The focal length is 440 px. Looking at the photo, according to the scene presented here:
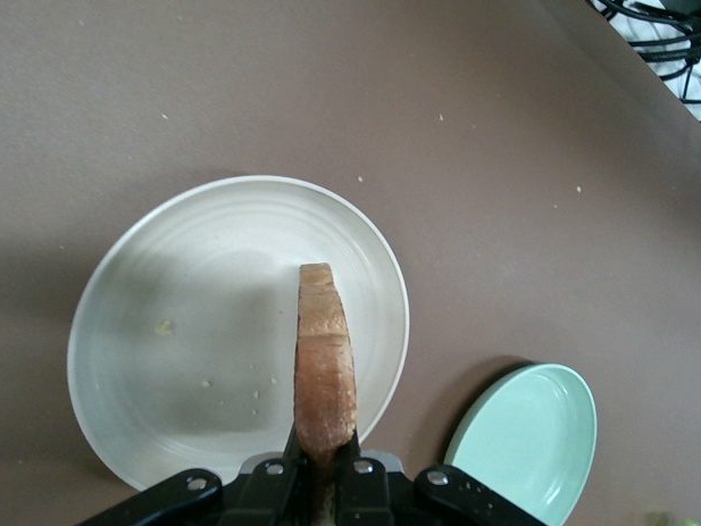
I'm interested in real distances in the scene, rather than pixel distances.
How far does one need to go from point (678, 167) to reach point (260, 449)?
54.3 cm

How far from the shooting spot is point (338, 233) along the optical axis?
285 mm

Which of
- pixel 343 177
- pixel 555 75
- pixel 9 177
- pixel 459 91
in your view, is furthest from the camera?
pixel 555 75

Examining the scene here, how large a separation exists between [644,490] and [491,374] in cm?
37.7

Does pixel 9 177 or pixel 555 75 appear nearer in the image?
pixel 9 177

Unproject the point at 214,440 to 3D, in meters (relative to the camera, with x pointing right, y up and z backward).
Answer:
(-0.086, -0.112, -0.276)

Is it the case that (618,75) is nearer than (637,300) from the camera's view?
Yes

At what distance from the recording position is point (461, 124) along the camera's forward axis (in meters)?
0.340

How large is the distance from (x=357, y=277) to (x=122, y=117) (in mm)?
166

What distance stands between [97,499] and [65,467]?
1.10 inches

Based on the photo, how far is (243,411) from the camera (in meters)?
0.282

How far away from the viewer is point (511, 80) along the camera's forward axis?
359mm

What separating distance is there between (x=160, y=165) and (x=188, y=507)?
19.2 centimetres

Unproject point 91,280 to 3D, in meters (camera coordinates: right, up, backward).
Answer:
(-0.125, -0.008, -0.211)

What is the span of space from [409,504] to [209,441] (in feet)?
0.667

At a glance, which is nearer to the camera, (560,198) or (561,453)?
(560,198)

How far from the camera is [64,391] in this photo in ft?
0.774

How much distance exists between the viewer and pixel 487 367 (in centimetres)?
39.5

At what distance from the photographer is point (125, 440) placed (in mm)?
241

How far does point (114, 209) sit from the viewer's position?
23.5 centimetres

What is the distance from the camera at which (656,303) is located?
522 mm

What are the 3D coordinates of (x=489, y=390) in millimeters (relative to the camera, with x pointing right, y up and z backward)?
(121, -112, -382)

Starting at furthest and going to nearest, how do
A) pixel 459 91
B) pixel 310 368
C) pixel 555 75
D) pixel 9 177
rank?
pixel 555 75, pixel 459 91, pixel 9 177, pixel 310 368
